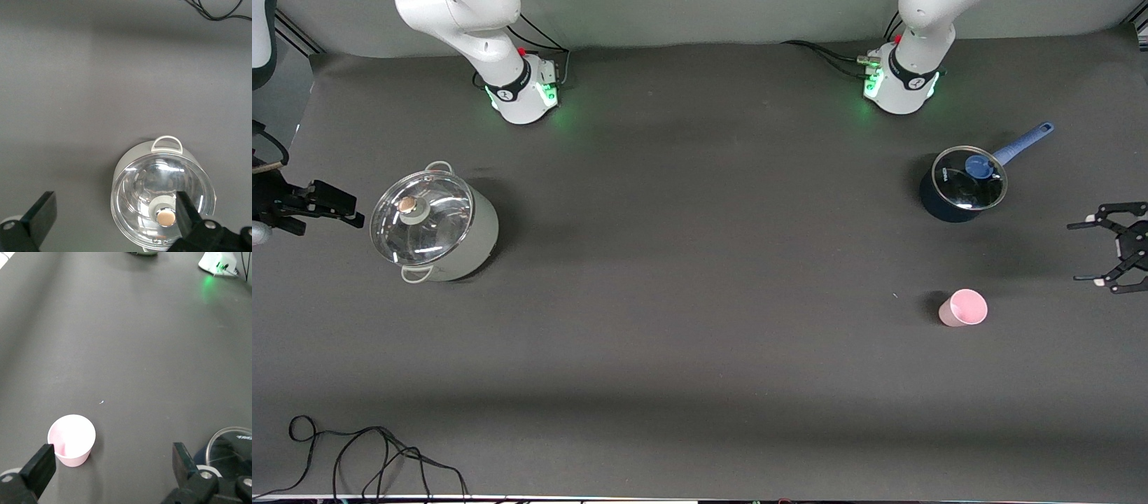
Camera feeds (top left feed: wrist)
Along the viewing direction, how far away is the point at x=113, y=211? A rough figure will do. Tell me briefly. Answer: The point at x=113, y=211 sits about 18 inches away.
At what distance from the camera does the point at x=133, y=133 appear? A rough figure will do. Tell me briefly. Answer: Roughly 23 inches from the viewpoint.
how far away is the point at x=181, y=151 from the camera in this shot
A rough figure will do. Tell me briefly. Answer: It's 18 inches away.
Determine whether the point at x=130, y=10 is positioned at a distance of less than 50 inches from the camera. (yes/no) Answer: yes
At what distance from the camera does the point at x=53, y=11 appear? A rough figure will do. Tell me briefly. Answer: I'd estimate 21 inches.
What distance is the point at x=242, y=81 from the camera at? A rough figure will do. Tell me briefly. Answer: Around 22 inches.
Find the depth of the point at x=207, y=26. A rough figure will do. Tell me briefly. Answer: I'd estimate 21 inches.
